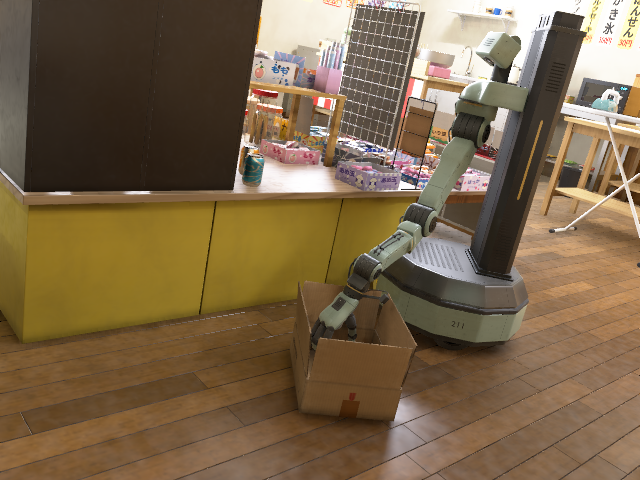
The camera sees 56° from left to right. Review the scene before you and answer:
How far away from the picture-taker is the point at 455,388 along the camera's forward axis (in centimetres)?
189.9

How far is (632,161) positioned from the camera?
6.31m

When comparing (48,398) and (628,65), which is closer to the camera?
(48,398)

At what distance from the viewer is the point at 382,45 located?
2.60 metres

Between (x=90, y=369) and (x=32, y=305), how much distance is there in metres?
0.24

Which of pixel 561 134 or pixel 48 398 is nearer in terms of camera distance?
pixel 48 398

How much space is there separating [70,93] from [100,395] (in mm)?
763

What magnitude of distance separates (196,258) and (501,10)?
21.523 ft

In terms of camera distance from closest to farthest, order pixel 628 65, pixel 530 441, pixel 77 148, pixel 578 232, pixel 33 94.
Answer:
pixel 33 94
pixel 77 148
pixel 530 441
pixel 578 232
pixel 628 65

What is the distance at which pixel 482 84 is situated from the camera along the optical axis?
2080 millimetres

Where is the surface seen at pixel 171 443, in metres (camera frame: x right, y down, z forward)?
(-0.346, 0.473, 1.397)

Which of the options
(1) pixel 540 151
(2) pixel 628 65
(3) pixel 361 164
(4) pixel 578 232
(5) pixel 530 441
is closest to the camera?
(5) pixel 530 441

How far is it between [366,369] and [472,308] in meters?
0.65

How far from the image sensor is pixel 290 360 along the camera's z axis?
1863 mm

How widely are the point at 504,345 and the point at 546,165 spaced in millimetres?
5282

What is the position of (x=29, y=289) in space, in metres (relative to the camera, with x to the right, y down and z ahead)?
(-0.783, 0.133, 1.618)

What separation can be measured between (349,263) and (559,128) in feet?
17.51

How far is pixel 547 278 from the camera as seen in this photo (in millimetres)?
3209

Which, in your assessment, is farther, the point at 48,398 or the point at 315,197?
the point at 315,197

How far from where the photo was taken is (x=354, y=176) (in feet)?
7.67

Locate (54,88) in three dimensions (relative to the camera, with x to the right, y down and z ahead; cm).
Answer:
(-65.4, -37.3, 147.8)

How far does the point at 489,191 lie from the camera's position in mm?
2294

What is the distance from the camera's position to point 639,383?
219.6 centimetres
